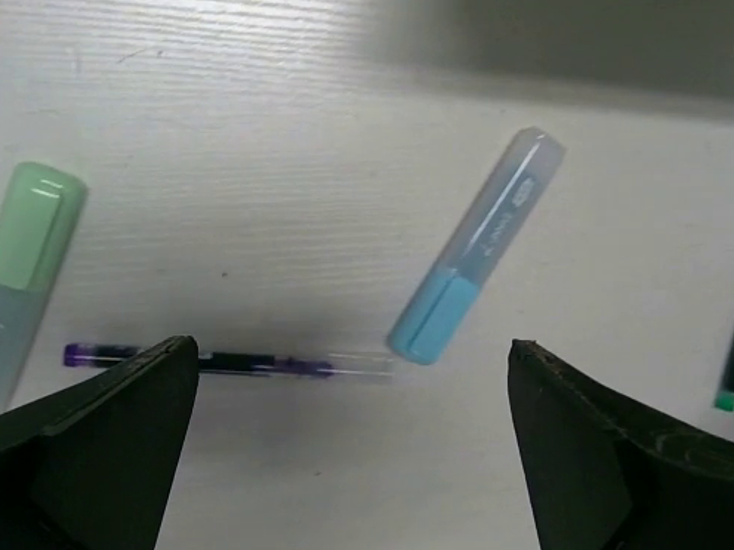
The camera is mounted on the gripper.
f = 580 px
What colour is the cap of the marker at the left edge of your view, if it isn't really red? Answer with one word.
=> Green
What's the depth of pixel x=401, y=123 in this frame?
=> 24.8 centimeters.
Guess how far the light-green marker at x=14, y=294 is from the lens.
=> 21.4 centimeters.
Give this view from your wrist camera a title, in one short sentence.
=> Pens and markers lie scattered on a pale surface.
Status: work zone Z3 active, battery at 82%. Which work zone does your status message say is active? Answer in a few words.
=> Work zone Z3
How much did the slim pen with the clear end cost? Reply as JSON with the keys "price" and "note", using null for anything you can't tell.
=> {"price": null, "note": "The photo doesn't show what the pen cost."}
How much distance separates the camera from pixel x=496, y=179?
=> 26.1 centimeters.
